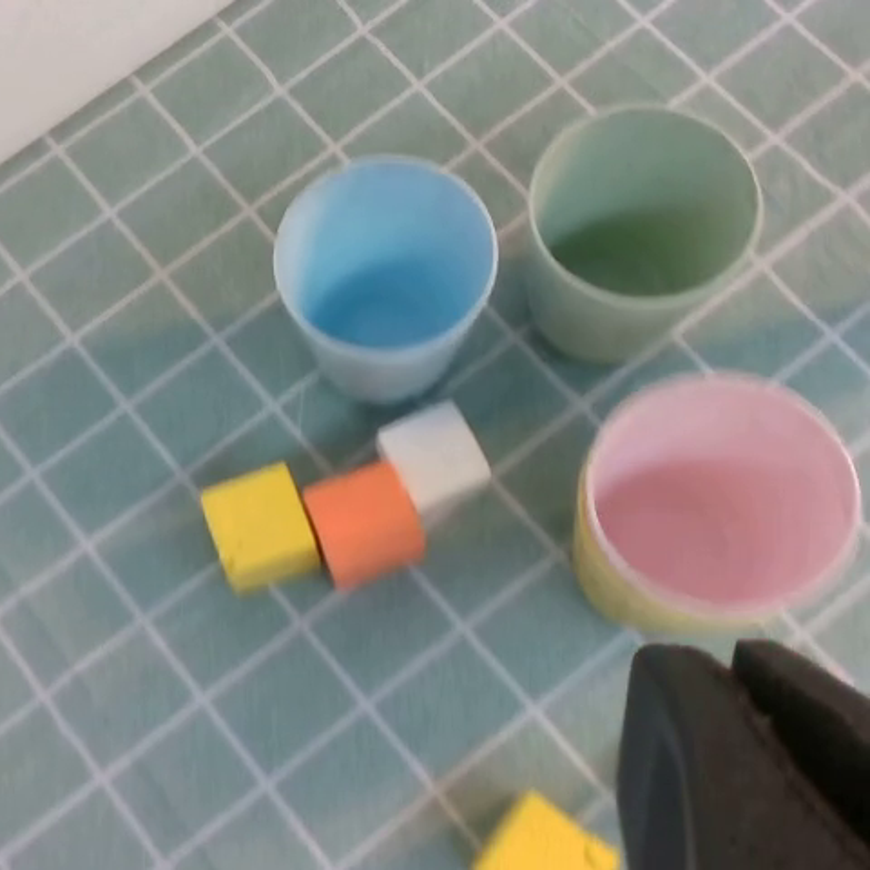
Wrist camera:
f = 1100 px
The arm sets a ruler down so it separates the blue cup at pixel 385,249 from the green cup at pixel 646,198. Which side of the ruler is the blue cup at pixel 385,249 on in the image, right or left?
left
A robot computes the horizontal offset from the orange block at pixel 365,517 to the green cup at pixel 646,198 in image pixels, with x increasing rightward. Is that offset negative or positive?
positive
